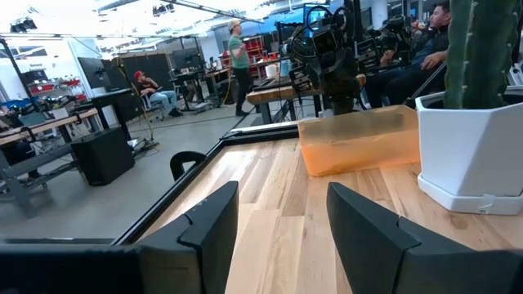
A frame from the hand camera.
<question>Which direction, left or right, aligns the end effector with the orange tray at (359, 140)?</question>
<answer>Right!</answer>
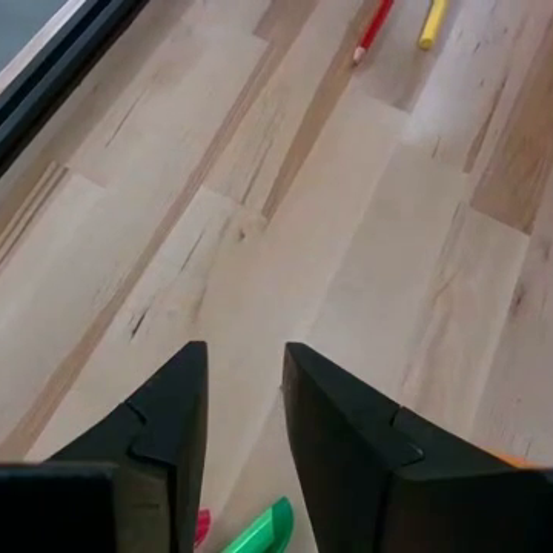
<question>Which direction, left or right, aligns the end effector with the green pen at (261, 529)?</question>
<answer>Right!</answer>
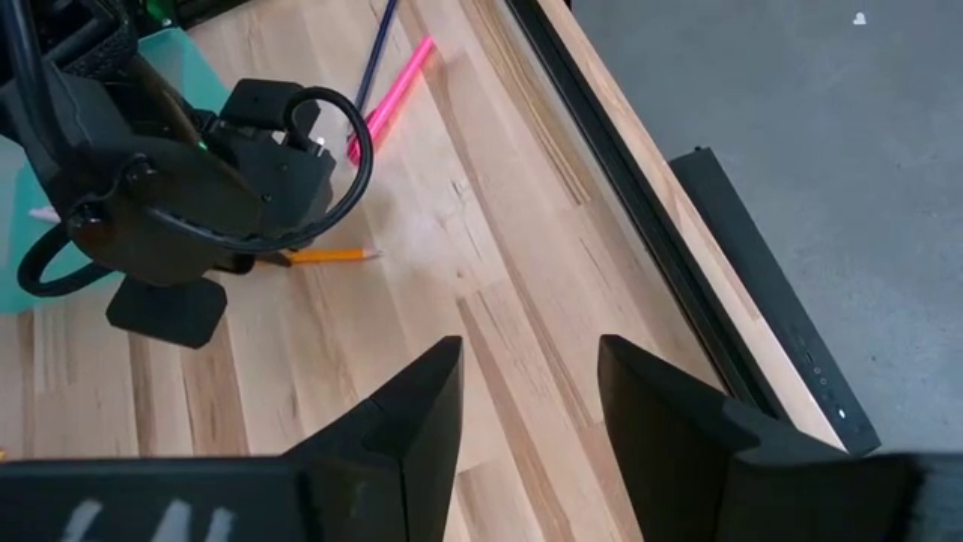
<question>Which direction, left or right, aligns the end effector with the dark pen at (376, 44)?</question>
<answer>Left!</answer>
